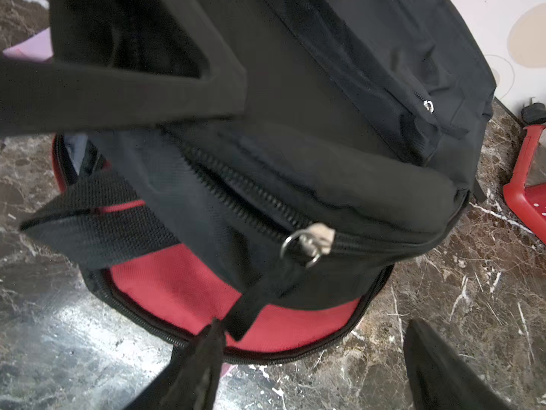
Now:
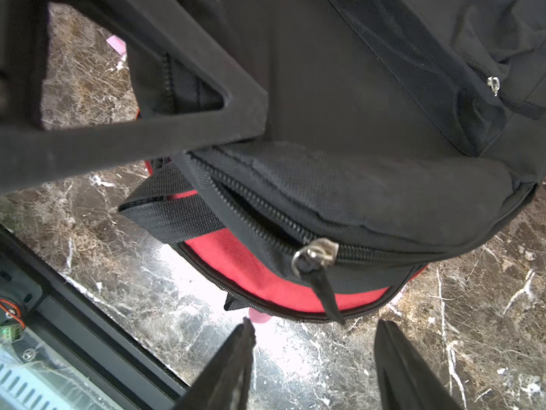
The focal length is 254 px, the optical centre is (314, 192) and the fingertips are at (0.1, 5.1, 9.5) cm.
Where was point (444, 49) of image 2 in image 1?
[389, 74]
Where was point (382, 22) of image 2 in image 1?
[332, 50]
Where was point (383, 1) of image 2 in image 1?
[333, 32]
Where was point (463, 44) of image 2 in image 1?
[401, 74]
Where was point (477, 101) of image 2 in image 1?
[418, 119]
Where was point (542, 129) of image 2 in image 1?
[464, 148]
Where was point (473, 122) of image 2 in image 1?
[415, 138]
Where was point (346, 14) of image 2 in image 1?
[301, 38]
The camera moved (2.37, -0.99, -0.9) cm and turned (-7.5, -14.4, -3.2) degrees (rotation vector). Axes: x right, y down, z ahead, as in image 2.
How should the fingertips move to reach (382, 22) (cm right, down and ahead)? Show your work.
Match in image 1: (332, 50)
Lens distortion: small
Without the rotation = (332, 50) rotated by (7.5, 14.4, 3.2) degrees = (414, -4)
Disparity in x = 414 - 382 = 32 px
Pixels from centre = 414 - 314 = 100 px
Depth = (focal length * move right - pixels from centre * move ahead) / disparity = (254 * 2.37 - 100 * (-0.9)) / 32 = (601.98 - (-90)) / 32 = 691.98 / 32 = 21.6 cm
Right of the camera ≈ 5.7 cm
Down from the camera ≈ -13.5 cm
From the fingertips = (right, down, depth) - fingertips = (5.7, -13.5, 21.6) - (0.1, 5.1, 9.5) = (5.6, -18.6, 12.1) cm
Between the fingers? no
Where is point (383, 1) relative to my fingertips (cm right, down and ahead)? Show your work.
Match in image 1: (333, 32)
Lens distortion: small
Without the rotation = (333, 32) rotated by (7.5, 14.4, 3.2) degrees = (417, -28)
Disparity in x = 417 - 383 = 34 px
Pixels from centre = 417 - 314 = 103 px
Depth = (focal length * move right - pixels from centre * move ahead) / disparity = (254 * 2.37 - 103 * (-0.9)) / 34 = (601.98 - (-92.7)) / 34 = 694.68 / 34 = 20.4 cm
Right of the camera ≈ 5.6 cm
Down from the camera ≈ -14.3 cm
From the fingertips = (right, down, depth) - fingertips = (5.6, -14.3, 20.4) - (0.1, 5.1, 9.5) = (5.5, -19.4, 10.9) cm
Between the fingers? no
